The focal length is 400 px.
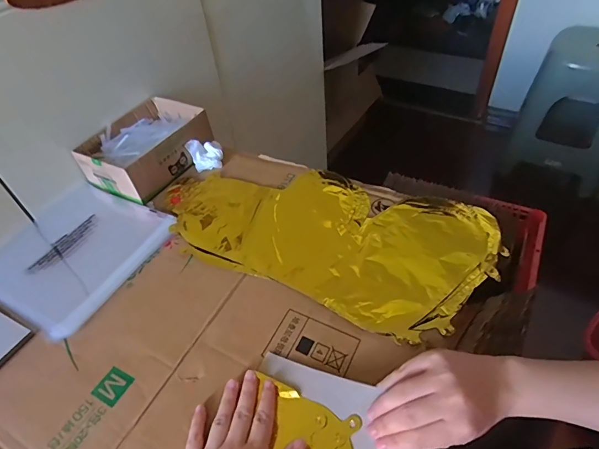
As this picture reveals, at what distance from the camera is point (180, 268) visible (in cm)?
52.8

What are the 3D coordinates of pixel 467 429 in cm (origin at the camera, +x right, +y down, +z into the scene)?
(13.0, 15.9, 30.9)

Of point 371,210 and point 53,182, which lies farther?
point 53,182

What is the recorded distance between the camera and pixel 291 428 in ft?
1.239

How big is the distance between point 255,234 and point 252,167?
163 millimetres

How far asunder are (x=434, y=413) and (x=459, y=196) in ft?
2.446

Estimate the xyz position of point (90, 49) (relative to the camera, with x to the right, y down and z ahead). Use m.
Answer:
(-0.352, -0.295, 0.672)

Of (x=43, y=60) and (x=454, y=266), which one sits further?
(x=43, y=60)

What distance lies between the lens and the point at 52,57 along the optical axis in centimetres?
64.1

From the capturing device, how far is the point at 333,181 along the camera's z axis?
623 millimetres

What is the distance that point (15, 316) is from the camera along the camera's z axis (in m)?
0.490

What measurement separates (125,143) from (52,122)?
132 millimetres

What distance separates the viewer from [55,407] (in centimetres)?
41.2

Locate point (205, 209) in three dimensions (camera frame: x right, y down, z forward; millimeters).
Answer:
(-140, -22, 593)

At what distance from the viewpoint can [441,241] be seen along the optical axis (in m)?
0.526

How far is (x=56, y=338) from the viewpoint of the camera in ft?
1.530

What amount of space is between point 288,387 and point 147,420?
144mm

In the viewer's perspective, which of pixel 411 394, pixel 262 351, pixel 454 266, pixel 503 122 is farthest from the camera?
pixel 503 122

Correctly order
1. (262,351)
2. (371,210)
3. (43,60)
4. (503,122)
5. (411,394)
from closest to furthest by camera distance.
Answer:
(411,394) < (262,351) < (371,210) < (43,60) < (503,122)

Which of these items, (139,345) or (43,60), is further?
(43,60)

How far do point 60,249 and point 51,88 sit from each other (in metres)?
0.278

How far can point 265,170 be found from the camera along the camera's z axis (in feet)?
2.159

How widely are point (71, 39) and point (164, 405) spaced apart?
1.942 ft
